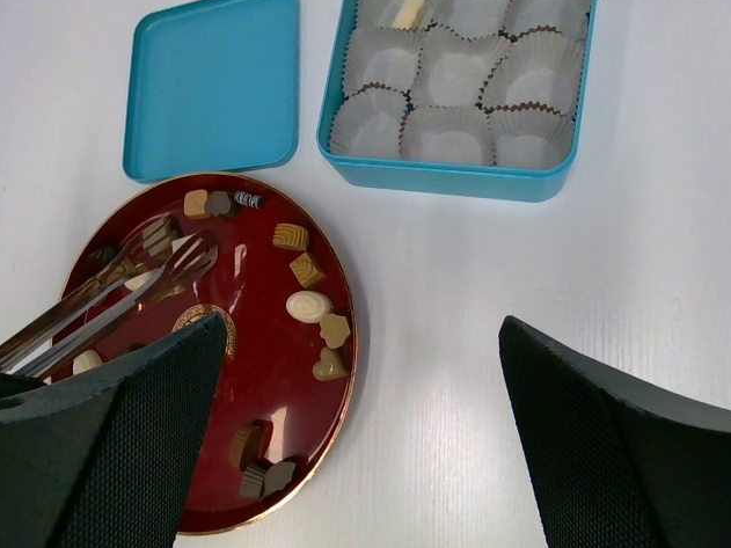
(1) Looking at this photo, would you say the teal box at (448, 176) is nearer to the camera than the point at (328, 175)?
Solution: Yes
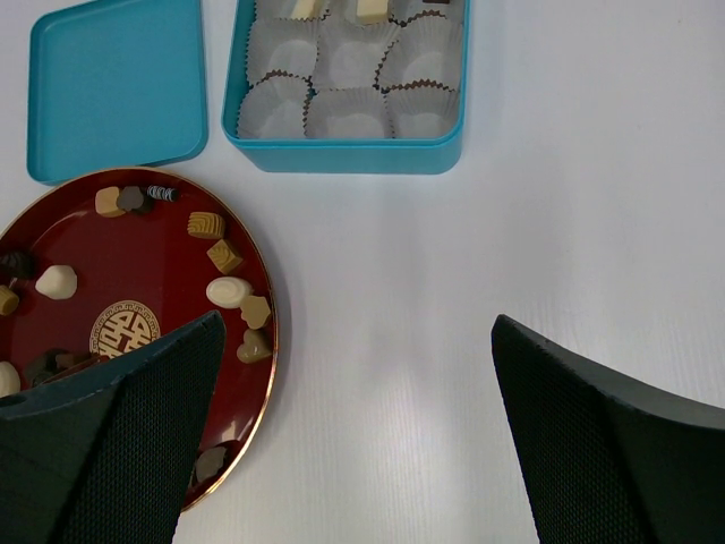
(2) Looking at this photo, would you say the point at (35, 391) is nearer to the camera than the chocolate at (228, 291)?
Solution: Yes
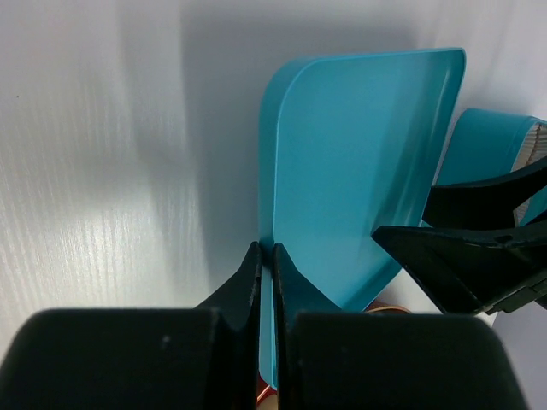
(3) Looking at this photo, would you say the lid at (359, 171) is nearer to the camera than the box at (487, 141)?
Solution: Yes
